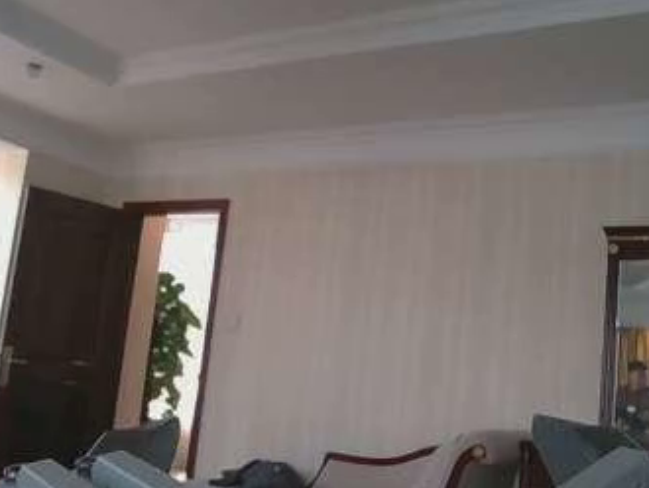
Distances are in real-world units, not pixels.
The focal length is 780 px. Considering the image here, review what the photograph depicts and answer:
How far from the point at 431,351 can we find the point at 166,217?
219.8cm

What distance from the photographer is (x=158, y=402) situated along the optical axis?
5.396m

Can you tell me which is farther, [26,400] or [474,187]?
[26,400]

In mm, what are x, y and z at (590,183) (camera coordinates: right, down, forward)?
(1297, -292, 3785)

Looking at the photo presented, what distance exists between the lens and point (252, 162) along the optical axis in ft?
16.040

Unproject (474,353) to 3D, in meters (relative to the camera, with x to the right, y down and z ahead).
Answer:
(0.757, 0.551, 3.907)

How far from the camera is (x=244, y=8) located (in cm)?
339.7

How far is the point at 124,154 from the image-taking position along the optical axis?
18.023ft

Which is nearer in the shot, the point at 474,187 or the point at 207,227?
the point at 474,187

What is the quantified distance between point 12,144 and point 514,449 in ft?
11.221

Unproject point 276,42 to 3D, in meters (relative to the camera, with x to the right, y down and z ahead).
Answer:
(-0.227, -0.946, 3.645)

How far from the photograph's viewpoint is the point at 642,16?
9.396 feet

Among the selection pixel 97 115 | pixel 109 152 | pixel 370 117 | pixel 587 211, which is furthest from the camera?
pixel 109 152

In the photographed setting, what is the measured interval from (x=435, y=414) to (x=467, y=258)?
0.815 metres

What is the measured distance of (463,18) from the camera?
3.170 m

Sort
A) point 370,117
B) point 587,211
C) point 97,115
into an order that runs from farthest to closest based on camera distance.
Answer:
point 97,115, point 370,117, point 587,211

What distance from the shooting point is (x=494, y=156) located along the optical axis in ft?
13.363

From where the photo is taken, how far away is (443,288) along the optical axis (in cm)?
406.7

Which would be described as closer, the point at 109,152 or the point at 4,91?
the point at 4,91

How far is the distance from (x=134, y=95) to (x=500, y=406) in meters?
2.574

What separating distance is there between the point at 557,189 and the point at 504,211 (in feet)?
0.931

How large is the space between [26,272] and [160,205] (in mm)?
973

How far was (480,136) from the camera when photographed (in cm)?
413.4
